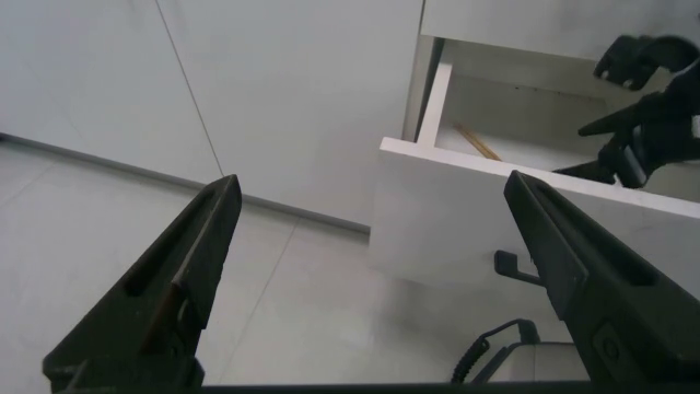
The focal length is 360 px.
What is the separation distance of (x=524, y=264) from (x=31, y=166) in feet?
4.271

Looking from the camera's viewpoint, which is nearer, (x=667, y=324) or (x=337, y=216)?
(x=667, y=324)

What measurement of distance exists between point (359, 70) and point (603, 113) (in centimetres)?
45.1

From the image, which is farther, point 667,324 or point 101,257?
point 101,257

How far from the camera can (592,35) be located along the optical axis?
0.402 meters

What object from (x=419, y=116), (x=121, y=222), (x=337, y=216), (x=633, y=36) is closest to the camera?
(x=633, y=36)

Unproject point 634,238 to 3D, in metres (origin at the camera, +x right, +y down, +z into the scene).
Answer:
(0.254, 0.034, 0.313)

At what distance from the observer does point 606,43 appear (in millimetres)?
404

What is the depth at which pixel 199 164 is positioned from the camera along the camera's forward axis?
81.5 cm

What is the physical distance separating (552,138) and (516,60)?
16.6 centimetres

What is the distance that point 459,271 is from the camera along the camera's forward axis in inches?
16.69

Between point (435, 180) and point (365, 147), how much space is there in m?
0.315

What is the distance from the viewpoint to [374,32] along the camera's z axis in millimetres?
477

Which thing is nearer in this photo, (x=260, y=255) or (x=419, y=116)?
(x=419, y=116)

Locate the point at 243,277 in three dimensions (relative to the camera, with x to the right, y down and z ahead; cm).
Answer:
(-24.0, 18.2, 84.4)

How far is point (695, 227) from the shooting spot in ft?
0.948

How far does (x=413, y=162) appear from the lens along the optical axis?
0.323 meters

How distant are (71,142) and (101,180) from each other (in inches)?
5.59

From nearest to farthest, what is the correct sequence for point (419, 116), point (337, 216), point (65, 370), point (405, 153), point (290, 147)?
1. point (65, 370)
2. point (405, 153)
3. point (419, 116)
4. point (290, 147)
5. point (337, 216)

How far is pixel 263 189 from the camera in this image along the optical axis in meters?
0.816

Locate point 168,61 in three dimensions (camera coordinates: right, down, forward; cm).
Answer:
(-30.3, -23.5, 61.8)

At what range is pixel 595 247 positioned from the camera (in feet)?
0.303

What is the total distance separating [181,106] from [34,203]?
621 millimetres
